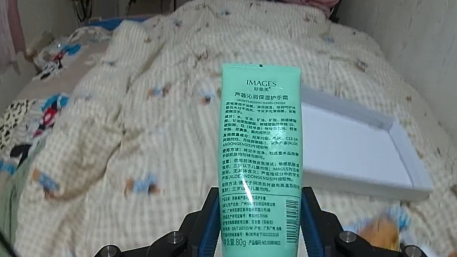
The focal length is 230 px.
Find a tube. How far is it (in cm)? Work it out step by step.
Position in the image: (260, 169)
Edge pixels: (219, 188), (301, 190)
Span in the image = √((301 − 219)² + (190 − 188)²) = 82 px
Real span ≈ 3.9 cm
Distance from the camera = focal length × real span / span in the image = 230 × 3.9 / 82 = 10.9 cm
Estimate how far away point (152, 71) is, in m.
0.543
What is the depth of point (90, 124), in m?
0.387
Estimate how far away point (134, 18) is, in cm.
111.8
